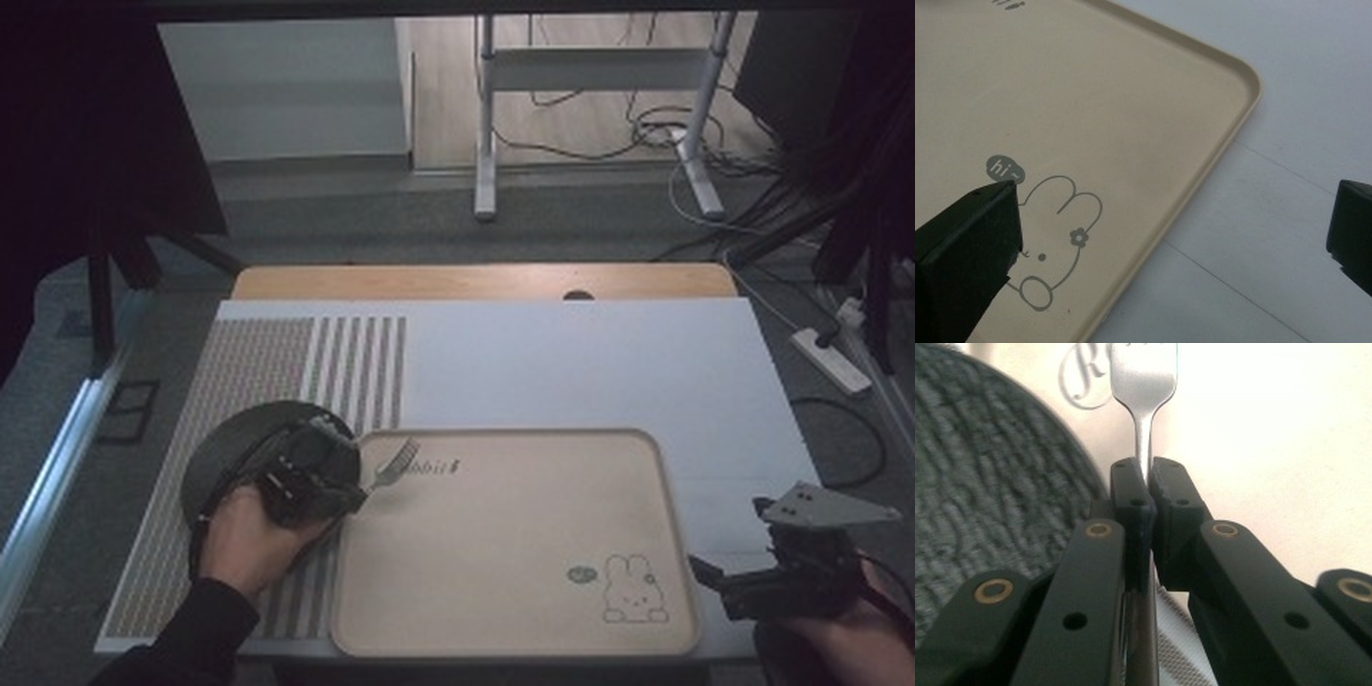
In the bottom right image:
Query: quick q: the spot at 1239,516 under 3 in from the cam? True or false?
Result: False
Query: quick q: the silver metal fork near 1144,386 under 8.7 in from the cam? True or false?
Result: True
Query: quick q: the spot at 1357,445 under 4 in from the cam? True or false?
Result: False
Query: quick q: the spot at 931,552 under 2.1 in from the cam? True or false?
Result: False
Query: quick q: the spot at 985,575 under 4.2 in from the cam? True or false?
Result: True
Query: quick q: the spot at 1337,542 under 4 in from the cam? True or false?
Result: False
